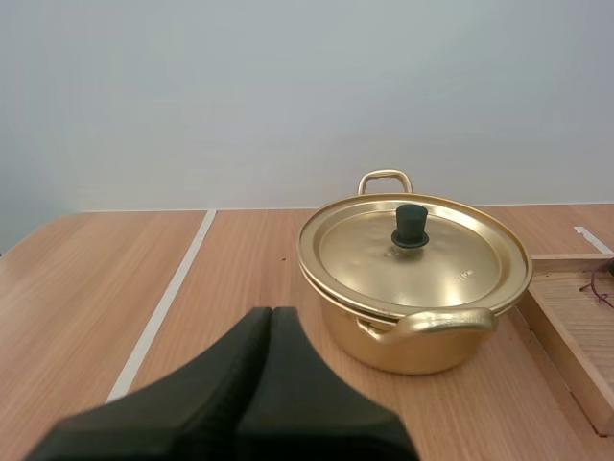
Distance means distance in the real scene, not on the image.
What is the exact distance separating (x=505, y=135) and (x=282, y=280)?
317 millimetres

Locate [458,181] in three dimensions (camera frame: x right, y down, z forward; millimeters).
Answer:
(185, -61, 478)

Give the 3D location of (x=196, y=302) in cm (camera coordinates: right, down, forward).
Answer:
(-10.9, 6.7, 34.4)

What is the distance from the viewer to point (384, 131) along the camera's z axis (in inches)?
17.62

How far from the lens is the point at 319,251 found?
0.29 meters

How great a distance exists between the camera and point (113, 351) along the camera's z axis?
0.29 metres

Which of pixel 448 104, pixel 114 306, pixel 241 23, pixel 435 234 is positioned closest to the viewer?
pixel 435 234

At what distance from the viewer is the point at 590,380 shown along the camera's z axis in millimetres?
234

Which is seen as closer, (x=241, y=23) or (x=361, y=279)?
(x=361, y=279)

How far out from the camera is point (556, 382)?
0.851ft

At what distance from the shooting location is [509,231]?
29.1cm

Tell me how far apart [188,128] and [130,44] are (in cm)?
10.5

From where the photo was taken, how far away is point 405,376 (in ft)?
0.88

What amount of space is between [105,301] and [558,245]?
471mm

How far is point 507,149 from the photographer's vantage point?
454 millimetres

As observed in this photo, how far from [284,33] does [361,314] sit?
12.54 inches

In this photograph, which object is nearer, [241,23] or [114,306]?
[114,306]

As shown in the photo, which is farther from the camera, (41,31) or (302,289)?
(41,31)

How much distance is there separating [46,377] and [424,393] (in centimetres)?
27.6

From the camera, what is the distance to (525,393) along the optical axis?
0.830ft

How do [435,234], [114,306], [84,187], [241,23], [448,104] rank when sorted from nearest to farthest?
[435,234], [114,306], [241,23], [448,104], [84,187]

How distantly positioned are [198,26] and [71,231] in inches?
11.53

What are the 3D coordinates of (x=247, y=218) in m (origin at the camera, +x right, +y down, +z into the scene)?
(-0.085, -0.014, 0.482)
